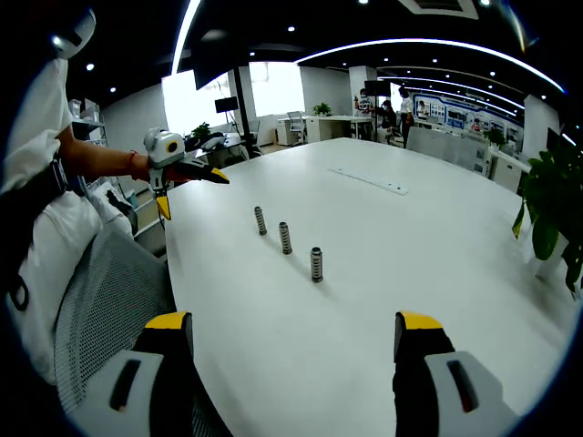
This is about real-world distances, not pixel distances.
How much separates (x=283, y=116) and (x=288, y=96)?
2.095 ft

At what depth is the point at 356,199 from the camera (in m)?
0.458

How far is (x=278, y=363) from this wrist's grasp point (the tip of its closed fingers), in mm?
107

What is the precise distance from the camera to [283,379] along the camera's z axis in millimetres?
157

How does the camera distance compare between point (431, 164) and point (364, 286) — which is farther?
point (431, 164)

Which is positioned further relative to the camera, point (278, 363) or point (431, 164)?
point (431, 164)

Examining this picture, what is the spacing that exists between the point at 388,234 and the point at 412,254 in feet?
0.216

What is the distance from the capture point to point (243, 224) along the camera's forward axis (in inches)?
16.51

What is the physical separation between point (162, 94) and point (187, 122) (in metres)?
1.034

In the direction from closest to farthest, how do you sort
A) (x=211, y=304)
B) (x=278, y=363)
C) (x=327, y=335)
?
1. (x=278, y=363)
2. (x=327, y=335)
3. (x=211, y=304)

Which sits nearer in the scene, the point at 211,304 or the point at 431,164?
the point at 211,304

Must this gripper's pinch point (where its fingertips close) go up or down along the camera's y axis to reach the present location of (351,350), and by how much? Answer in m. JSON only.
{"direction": "down", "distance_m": 0.080}

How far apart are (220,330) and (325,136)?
4191mm

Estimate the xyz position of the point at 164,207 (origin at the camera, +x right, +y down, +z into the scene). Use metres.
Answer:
(-0.245, -0.035, 0.299)

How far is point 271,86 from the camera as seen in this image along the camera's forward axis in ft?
13.701

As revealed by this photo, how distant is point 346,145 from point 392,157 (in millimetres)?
311

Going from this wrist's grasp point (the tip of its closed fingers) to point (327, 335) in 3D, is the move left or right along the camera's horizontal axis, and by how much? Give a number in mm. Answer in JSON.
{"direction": "right", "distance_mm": 34}

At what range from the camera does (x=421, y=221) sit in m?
0.355

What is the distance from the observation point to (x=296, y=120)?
4131 mm

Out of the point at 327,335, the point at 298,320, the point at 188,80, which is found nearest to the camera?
the point at 327,335

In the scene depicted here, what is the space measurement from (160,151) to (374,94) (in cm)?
397.0

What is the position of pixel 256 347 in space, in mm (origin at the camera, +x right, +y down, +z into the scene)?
(-46, 145, 192)

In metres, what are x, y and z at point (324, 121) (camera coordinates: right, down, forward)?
(0.629, -2.202, 3.604)

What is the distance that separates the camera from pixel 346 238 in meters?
0.342

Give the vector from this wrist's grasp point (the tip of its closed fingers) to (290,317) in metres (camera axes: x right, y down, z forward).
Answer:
(-0.010, 0.055, 0.100)

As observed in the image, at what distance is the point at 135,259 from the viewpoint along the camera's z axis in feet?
0.868

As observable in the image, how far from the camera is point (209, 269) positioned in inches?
12.20
